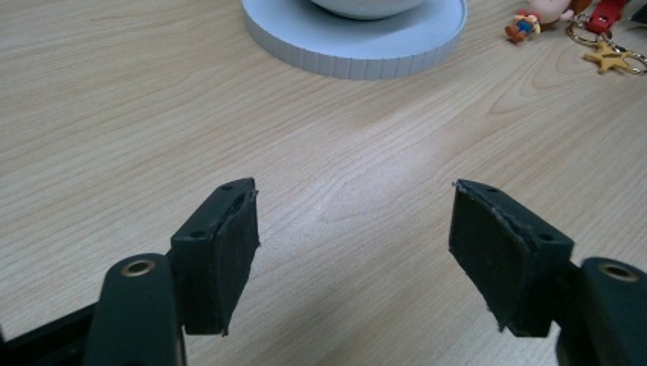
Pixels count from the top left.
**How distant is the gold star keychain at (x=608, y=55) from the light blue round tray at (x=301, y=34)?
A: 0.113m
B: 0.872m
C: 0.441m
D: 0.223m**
D

